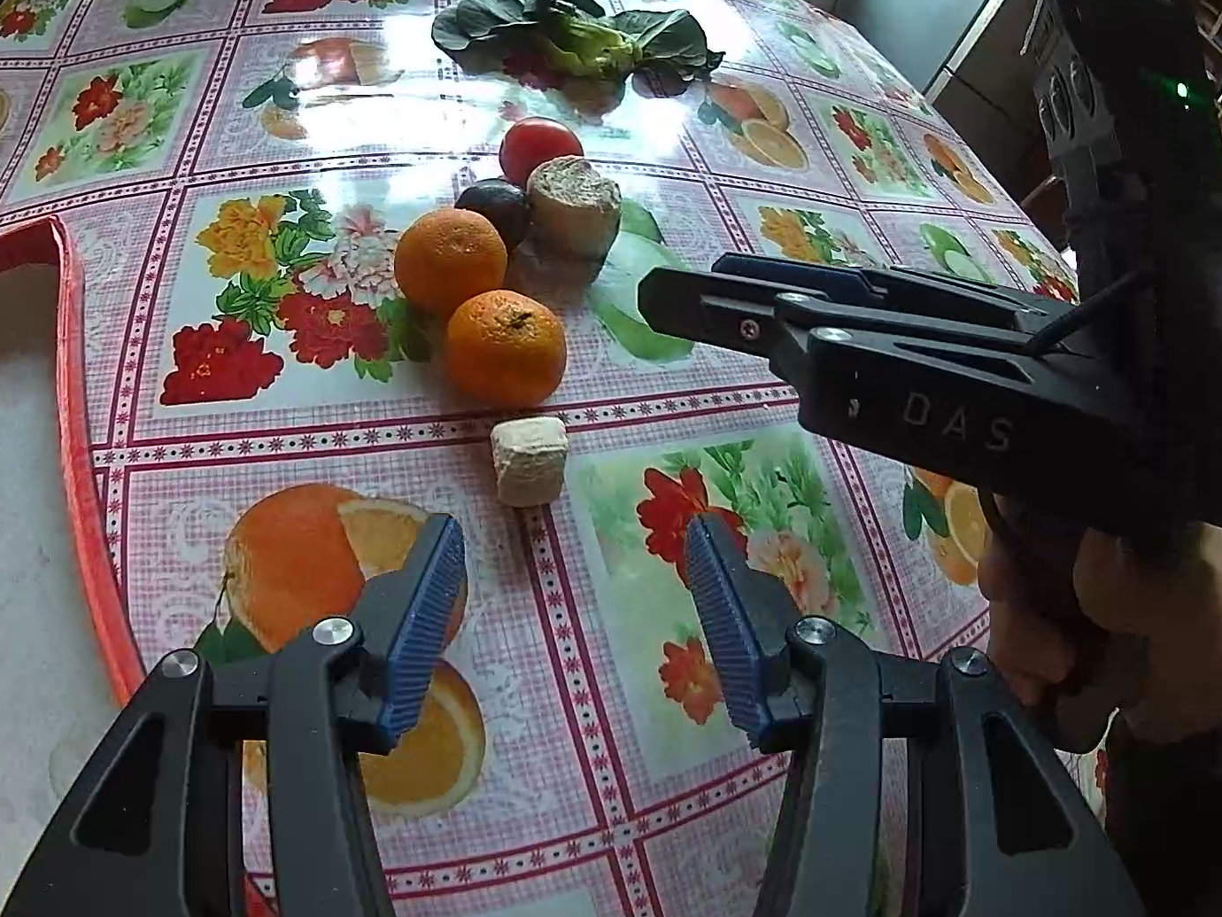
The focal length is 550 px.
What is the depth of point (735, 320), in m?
0.13
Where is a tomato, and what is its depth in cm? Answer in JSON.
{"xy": [534, 141], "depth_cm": 19.4}
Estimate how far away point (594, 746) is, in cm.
11.9
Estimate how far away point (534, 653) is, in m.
0.13
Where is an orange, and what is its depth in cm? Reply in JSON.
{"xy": [450, 257], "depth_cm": 15.4}
